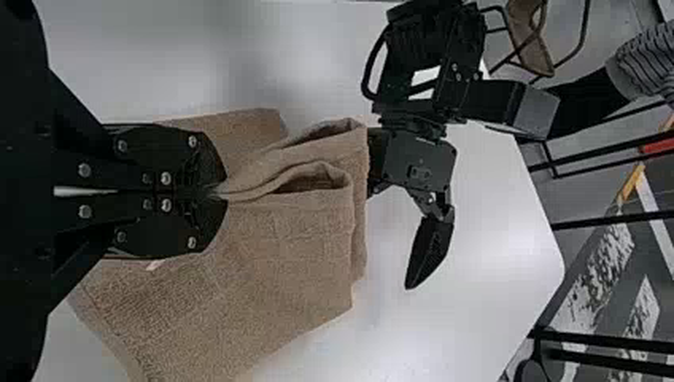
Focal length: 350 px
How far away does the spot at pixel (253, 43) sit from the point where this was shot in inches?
15.1 inches
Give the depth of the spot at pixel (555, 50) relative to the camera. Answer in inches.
128.1 inches
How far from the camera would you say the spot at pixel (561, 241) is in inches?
100.5 inches
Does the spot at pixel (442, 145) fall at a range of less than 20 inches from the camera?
Yes
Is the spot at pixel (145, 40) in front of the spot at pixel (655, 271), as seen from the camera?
Yes
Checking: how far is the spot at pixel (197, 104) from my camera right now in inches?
13.0 inches
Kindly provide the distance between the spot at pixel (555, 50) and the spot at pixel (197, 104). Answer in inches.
151.5 inches
